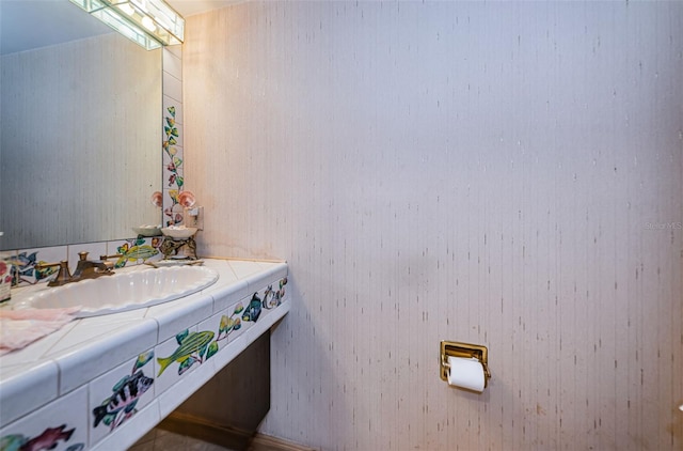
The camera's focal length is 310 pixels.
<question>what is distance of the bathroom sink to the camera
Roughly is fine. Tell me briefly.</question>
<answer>Approximately 75 centimetres.</answer>
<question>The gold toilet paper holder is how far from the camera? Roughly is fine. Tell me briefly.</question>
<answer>78 centimetres, roughly.</answer>
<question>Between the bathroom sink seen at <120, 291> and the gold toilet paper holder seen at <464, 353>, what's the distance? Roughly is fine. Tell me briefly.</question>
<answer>88 centimetres or so.</answer>
